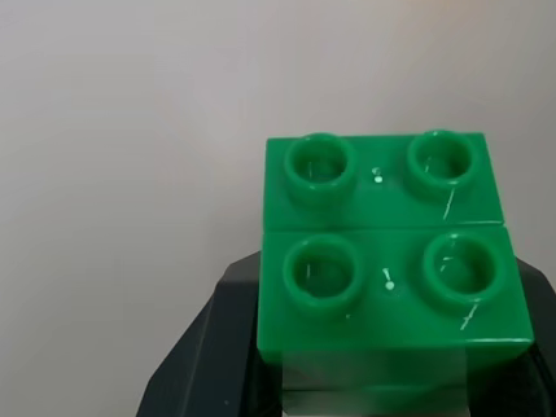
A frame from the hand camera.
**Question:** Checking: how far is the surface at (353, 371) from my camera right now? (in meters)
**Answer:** 0.068

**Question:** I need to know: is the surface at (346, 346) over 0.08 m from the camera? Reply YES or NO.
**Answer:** NO.

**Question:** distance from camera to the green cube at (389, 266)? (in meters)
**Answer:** 0.068

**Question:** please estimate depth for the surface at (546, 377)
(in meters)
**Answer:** 0.058

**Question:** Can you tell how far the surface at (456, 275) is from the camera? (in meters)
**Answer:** 0.067

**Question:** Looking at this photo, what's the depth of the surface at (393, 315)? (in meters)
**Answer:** 0.064

